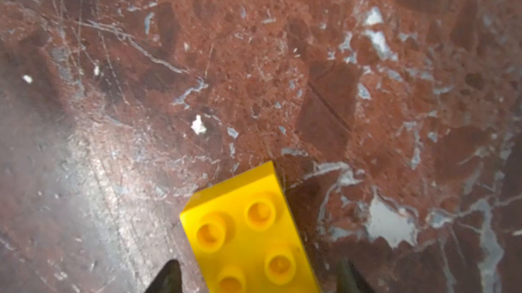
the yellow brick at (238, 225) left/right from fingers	0.6 centimetres to the left
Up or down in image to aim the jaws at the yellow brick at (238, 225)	up
